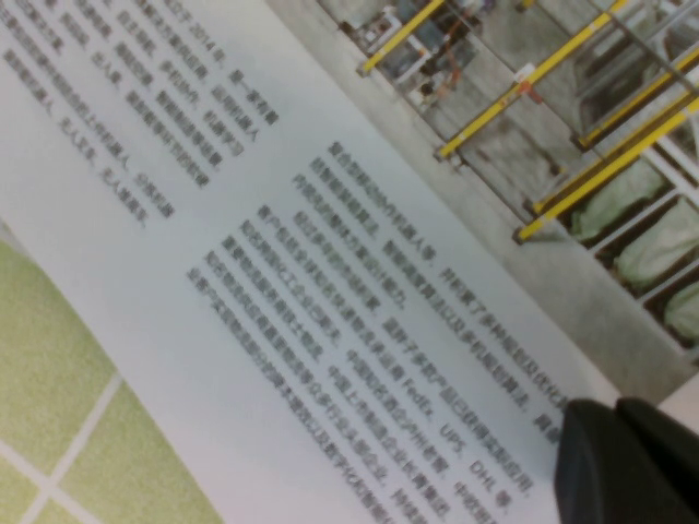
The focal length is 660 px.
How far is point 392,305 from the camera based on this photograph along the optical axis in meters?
0.132

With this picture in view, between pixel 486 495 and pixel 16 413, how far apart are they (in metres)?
0.102

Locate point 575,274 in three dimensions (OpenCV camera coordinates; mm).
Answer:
(44, 0, 128)

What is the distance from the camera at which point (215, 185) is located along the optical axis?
14.1 centimetres

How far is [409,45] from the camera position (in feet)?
0.455

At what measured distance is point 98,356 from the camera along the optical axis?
5.70 inches

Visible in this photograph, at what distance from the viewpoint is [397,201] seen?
0.134 metres

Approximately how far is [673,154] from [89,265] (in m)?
0.121

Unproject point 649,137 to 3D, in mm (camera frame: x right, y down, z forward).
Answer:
(58, -27, 129)

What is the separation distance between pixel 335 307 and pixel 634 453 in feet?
0.199

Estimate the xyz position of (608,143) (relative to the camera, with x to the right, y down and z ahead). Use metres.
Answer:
(0.051, -0.026, 0.130)

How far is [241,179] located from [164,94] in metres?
0.027

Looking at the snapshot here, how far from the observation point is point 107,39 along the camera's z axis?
0.149 metres

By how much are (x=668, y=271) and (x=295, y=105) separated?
8.1 cm

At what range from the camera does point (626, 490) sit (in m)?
0.086

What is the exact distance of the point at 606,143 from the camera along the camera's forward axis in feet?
0.426

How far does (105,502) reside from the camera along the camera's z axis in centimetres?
14.1

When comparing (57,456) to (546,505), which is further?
(57,456)

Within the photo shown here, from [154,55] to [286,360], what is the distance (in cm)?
7.4
